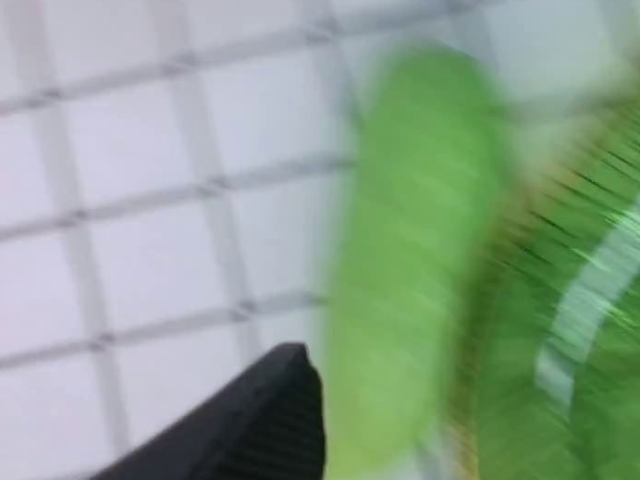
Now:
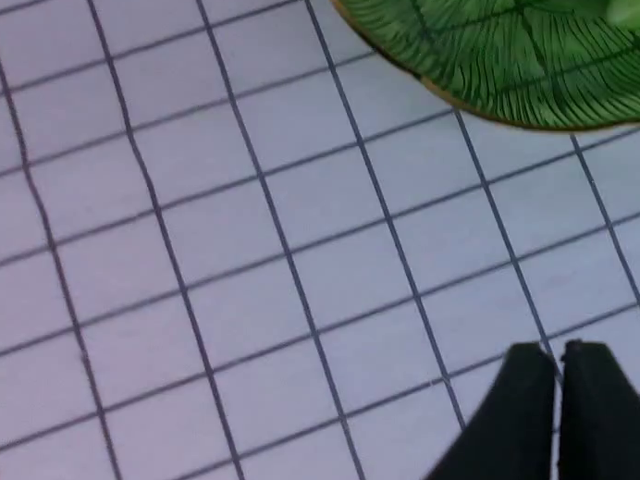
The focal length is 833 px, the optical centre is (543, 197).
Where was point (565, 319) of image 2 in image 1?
out of view
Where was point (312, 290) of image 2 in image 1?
out of view
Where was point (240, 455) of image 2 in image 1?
out of view
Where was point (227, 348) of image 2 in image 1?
out of view
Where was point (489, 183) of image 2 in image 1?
out of view
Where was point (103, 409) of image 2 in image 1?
out of view
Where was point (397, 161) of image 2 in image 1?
out of view
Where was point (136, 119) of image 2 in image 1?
out of view
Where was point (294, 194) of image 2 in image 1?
out of view
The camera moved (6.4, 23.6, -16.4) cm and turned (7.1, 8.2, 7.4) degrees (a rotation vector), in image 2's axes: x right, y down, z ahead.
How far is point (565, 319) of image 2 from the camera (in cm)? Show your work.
Same point in image 1: out of view, so can't triangulate
Estimated depth ≈ 38.3 cm
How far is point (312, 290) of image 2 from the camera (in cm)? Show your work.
Same point in image 1: out of view, so can't triangulate
Estimated depth ≈ 37.4 cm
